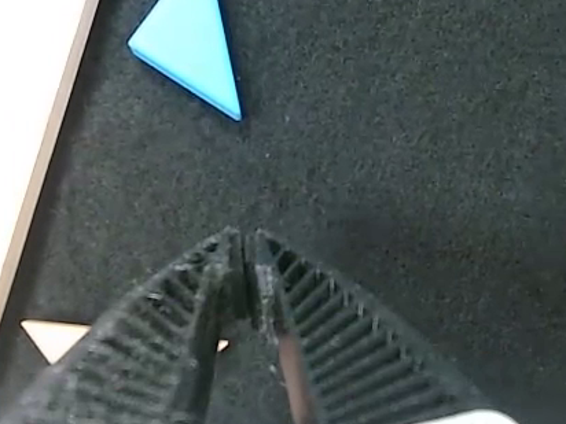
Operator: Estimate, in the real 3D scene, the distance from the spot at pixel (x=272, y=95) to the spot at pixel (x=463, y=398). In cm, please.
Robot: 9.9 centimetres
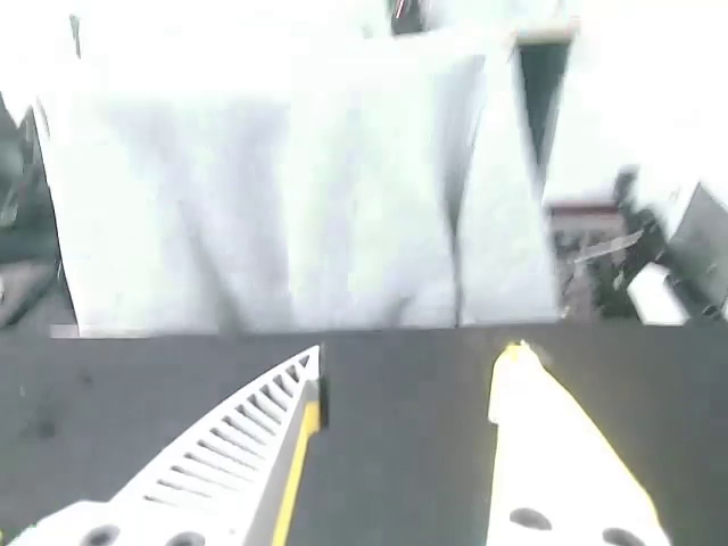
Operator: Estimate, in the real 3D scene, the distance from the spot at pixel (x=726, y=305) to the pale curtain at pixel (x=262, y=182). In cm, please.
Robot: 107.3 centimetres
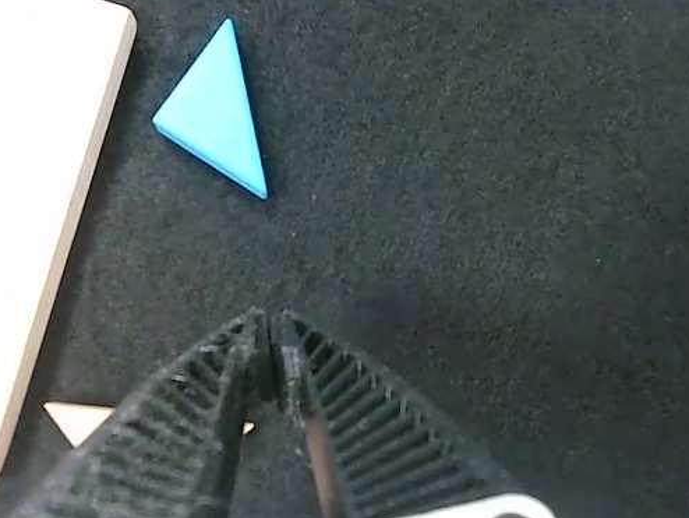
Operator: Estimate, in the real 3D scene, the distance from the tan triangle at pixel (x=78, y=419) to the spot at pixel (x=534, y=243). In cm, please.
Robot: 12.2 centimetres
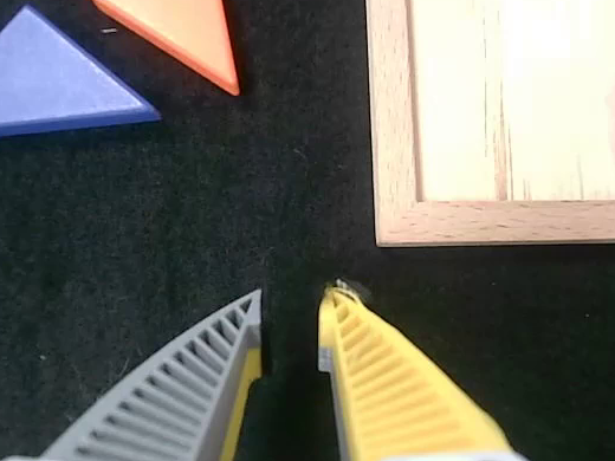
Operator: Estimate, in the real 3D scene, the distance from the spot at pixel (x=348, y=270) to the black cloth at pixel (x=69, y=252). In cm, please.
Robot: 7.3 centimetres
